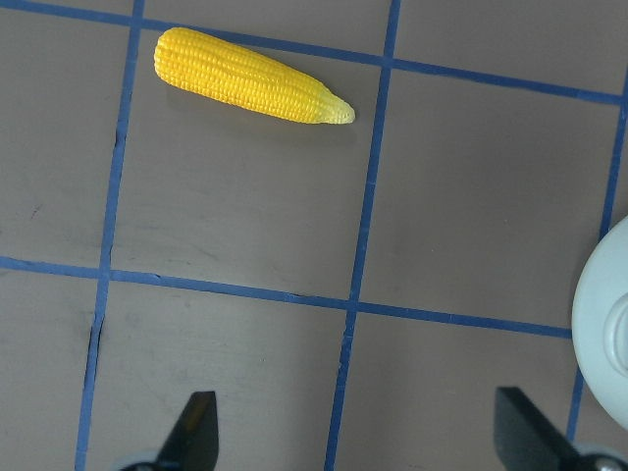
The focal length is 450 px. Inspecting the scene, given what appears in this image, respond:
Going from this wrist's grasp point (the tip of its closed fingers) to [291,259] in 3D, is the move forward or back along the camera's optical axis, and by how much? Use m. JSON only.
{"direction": "forward", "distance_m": 0.281}

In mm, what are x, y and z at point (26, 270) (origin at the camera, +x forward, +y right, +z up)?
(430, -278, -34)

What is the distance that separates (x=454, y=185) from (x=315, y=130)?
14.7 cm

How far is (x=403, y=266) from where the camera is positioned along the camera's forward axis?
17.61 inches

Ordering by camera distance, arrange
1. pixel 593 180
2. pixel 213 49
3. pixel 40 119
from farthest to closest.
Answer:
pixel 593 180 → pixel 40 119 → pixel 213 49

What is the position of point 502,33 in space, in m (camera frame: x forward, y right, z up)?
(0.444, 0.181, 0.197)

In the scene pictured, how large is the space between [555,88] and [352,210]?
0.235 meters

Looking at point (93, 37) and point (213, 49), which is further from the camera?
point (93, 37)

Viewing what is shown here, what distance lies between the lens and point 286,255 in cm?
44.1

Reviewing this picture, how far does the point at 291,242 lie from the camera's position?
44.1 cm

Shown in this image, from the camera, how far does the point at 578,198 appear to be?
1.486 ft

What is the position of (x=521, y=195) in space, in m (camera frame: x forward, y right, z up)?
(0.450, 0.202, 0.039)

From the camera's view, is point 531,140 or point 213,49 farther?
point 531,140

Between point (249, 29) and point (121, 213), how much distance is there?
0.214m

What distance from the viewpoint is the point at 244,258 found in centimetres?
43.9

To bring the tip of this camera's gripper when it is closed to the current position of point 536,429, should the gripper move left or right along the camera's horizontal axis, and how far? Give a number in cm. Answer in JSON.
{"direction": "right", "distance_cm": 4.5}

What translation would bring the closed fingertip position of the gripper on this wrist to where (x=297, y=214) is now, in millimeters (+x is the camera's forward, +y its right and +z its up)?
(280, -32, 78)

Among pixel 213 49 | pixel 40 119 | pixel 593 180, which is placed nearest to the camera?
pixel 213 49

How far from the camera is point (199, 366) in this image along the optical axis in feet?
1.446

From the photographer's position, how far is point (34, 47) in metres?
0.423

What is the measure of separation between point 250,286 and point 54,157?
221 millimetres

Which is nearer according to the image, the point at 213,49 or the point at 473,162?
the point at 213,49

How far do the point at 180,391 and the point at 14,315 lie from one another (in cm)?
17.3

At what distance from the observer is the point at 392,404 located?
1.480 ft

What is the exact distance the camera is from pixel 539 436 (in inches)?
4.54

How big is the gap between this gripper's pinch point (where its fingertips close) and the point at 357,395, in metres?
0.307

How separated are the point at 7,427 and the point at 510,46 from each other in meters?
0.613
